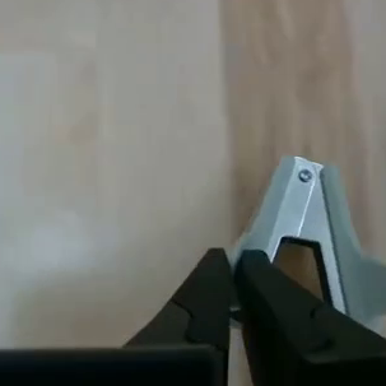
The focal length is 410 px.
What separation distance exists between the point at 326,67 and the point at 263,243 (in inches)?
2.76

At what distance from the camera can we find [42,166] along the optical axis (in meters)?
0.136

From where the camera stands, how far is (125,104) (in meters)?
0.139

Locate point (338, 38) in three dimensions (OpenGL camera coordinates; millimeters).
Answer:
(51, 54, -144)

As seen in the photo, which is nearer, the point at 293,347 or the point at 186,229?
the point at 293,347

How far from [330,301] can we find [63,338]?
0.082 m

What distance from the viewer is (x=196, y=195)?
136 mm

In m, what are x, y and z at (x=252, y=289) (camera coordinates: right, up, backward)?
(0.012, -0.020, -0.084)

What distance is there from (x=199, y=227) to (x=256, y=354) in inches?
2.24

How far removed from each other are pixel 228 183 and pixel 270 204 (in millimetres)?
21

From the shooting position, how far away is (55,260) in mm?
132

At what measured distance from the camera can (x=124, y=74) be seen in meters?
0.140

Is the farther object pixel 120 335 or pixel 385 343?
pixel 120 335

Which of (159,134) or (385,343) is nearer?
(385,343)

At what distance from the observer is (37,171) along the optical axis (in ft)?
0.444

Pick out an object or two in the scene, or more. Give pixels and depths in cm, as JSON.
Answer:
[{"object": "silver staple remover", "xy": [313, 236], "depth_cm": 11.8}]

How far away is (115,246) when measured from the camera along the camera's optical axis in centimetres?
13.3

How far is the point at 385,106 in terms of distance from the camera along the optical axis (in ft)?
0.465
